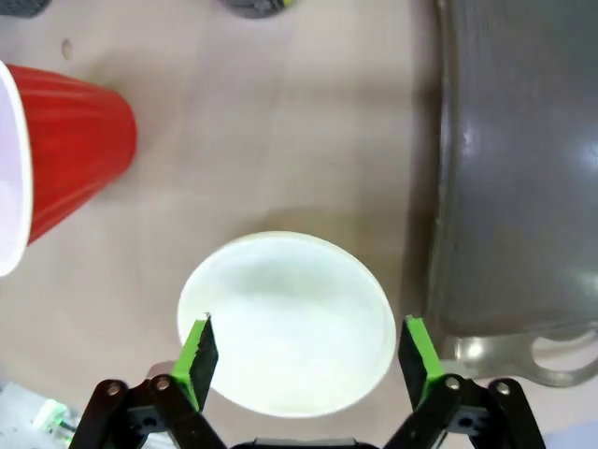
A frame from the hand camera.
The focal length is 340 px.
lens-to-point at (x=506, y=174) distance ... 7 in
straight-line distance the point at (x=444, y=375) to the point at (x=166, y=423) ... 3 in
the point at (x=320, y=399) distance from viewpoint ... 7 in
